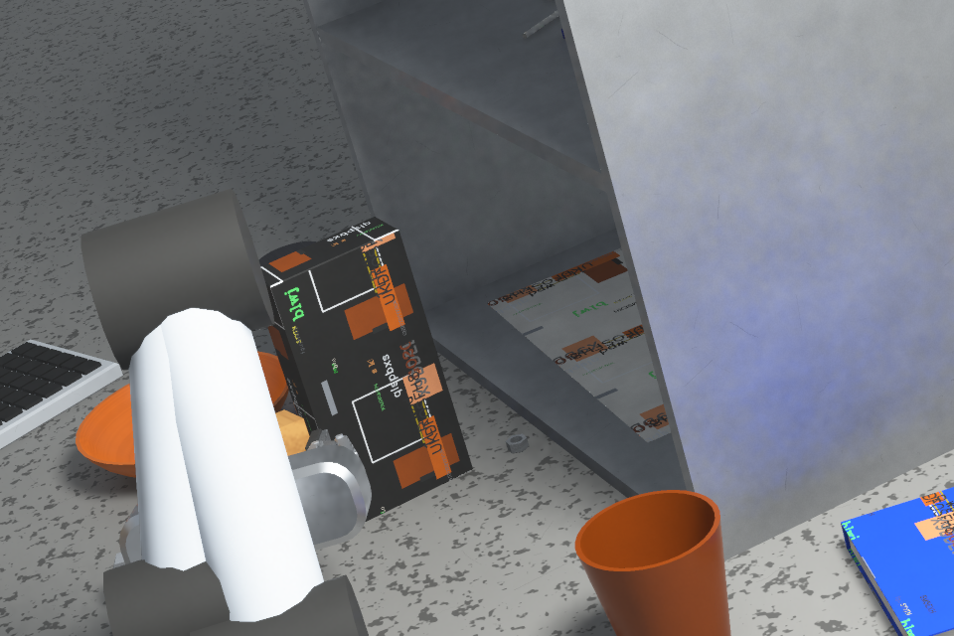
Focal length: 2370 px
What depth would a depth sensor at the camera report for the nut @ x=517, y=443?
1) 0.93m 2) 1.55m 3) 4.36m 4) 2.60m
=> 2
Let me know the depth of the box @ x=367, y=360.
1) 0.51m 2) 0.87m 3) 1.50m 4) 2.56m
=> 3
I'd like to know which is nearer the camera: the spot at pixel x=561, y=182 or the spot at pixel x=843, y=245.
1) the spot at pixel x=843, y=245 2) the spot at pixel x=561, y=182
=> 1
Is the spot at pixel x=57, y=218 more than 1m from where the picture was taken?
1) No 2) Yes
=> 2
